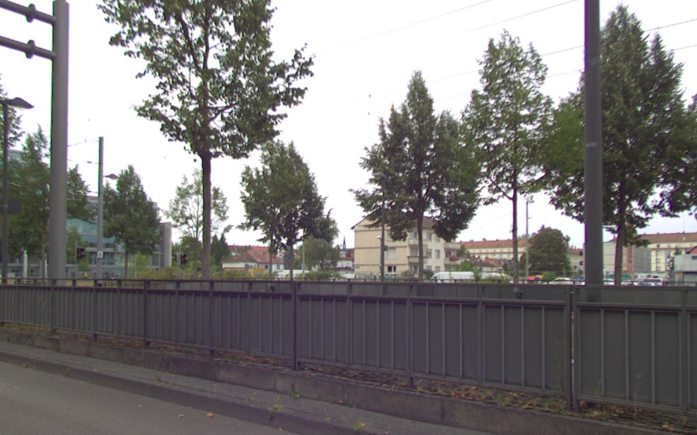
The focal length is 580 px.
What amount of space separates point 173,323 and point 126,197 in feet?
149

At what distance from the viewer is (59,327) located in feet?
30.2

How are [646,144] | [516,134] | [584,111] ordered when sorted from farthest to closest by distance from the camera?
[646,144], [516,134], [584,111]

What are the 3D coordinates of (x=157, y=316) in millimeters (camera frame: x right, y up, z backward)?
(-2612, -1310, -7616)

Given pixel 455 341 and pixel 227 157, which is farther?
pixel 227 157

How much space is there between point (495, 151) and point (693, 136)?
40.4 feet

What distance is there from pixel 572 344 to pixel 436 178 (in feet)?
92.1

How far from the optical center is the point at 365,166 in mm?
29995

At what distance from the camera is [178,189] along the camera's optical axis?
42.5m

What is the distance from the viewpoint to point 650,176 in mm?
23653

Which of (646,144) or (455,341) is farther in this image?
(646,144)

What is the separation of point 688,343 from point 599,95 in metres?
1.89

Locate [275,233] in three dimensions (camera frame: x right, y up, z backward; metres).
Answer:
(-4.99, -1.10, -39.01)

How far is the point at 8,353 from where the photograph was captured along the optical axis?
29.7 feet

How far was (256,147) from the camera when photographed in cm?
762

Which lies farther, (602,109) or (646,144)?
(646,144)

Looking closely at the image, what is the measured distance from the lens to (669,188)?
25.6 m

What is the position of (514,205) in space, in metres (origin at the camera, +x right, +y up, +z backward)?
(4.70, 0.31, -17.08)

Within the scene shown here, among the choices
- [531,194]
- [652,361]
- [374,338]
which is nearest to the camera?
[652,361]

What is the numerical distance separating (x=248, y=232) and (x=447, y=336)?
3495cm

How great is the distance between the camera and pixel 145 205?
5093 cm

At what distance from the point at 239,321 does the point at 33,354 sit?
4.59 metres

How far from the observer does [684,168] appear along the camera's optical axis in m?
25.4
